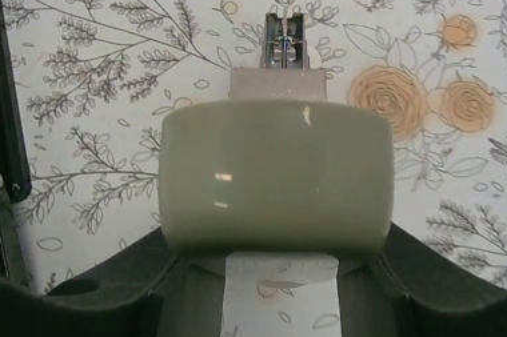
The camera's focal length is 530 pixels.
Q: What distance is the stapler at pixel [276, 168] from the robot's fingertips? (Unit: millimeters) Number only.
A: 63
